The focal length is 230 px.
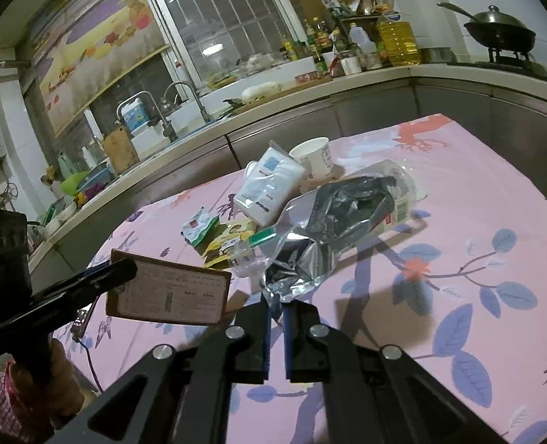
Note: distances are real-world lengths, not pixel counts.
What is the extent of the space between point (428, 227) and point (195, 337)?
285mm

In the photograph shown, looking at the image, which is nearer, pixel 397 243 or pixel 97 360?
pixel 397 243

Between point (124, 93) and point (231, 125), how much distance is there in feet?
3.383

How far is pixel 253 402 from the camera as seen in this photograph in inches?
5.93

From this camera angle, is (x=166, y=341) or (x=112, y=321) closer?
(x=166, y=341)

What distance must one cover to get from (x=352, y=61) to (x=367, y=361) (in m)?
1.151

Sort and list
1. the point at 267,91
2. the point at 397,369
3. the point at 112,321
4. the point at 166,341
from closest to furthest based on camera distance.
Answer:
the point at 397,369, the point at 166,341, the point at 112,321, the point at 267,91

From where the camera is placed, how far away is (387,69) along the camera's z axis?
0.681 metres

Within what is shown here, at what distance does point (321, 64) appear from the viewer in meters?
1.030

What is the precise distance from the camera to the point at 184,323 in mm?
197

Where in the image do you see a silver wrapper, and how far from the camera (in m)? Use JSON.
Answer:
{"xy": [306, 250], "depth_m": 0.113}

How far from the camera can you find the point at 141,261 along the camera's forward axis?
0.570ft

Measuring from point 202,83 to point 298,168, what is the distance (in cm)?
125.0

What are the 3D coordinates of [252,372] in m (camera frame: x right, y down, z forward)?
(-0.007, 0.051, 0.066)

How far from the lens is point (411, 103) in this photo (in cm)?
72.7

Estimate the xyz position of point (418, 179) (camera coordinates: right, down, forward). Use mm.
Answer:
(202, -61, 277)

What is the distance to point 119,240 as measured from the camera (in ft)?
2.009

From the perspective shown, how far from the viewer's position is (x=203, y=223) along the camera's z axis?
0.392 metres
